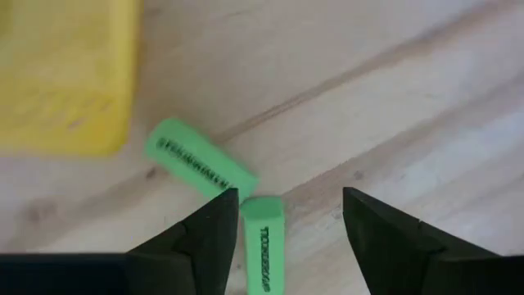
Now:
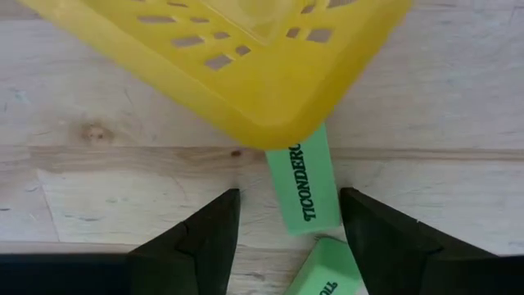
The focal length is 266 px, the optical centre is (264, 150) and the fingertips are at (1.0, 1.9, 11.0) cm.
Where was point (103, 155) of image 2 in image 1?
[55, 223]
